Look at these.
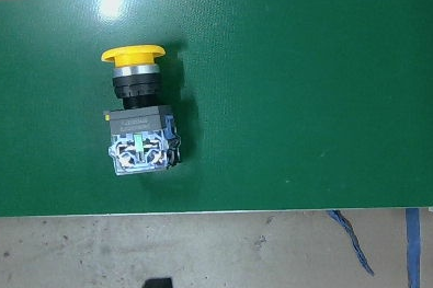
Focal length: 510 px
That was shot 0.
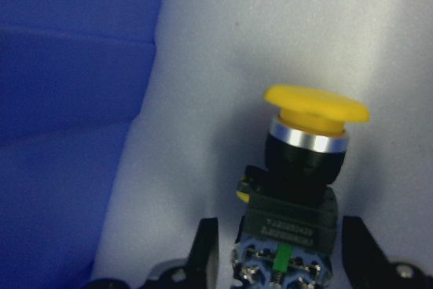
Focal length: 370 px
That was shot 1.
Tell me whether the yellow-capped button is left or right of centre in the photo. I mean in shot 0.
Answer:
Left.
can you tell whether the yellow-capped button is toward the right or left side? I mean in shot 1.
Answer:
Right.
